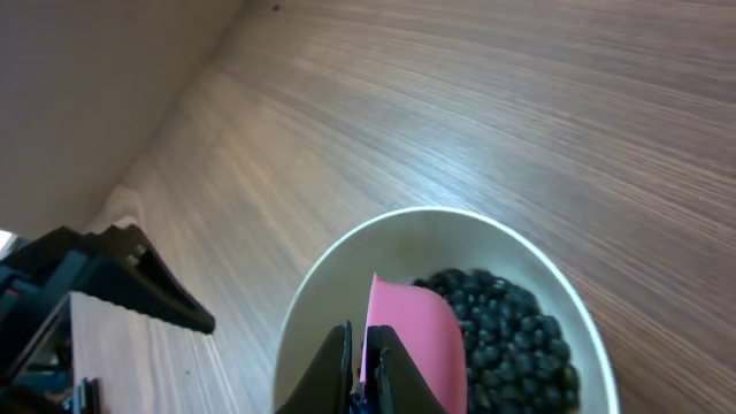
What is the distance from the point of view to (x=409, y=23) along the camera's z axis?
0.423m

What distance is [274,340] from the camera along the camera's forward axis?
35.8 centimetres

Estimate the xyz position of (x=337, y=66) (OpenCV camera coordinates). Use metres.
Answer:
(-0.034, -0.178, 0.473)

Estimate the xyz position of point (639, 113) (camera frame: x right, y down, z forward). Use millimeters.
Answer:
(187, -63, 250)

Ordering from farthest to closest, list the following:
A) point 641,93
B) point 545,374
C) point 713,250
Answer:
1. point 641,93
2. point 713,250
3. point 545,374

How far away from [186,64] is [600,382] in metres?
0.806

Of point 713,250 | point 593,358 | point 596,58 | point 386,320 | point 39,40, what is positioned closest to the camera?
point 386,320

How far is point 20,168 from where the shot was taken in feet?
2.166

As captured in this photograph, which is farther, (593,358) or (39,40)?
(39,40)

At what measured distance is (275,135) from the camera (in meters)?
0.495

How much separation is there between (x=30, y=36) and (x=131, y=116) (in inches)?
7.07

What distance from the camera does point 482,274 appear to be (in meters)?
0.215

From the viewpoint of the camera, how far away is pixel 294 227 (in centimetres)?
40.3

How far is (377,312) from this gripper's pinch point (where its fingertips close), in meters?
0.013

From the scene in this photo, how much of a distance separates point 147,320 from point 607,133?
1.858ft

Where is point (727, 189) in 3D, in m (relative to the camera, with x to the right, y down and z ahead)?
(0.206, -0.010, 0.209)

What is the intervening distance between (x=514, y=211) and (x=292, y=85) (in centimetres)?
36.4

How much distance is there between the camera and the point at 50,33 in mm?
594

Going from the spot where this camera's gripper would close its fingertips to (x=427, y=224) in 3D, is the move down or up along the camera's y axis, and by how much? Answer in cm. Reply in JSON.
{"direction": "up", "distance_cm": 2.5}

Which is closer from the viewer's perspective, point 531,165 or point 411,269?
point 411,269

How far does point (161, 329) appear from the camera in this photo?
0.477 m

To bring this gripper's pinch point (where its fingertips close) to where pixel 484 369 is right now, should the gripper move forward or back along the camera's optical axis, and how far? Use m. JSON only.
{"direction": "forward", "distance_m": 0.100}

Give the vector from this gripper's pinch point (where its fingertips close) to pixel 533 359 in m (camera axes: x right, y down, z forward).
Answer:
(0.084, 0.041, 0.089)

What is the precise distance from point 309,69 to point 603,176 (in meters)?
0.386

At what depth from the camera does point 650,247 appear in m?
0.219

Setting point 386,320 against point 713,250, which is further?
point 713,250

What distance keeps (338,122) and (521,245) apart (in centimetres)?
30.6
